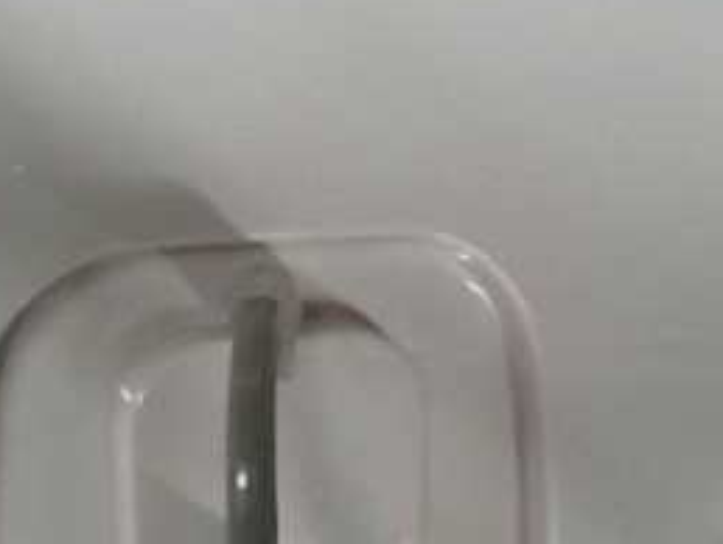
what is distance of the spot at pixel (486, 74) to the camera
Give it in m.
0.17 metres.
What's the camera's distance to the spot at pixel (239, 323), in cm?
15 centimetres.
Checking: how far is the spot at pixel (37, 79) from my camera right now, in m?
0.15 metres.
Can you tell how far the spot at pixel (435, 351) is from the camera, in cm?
17 centimetres.
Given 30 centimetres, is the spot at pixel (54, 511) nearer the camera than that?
Yes.
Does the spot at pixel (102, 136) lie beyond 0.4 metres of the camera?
No.
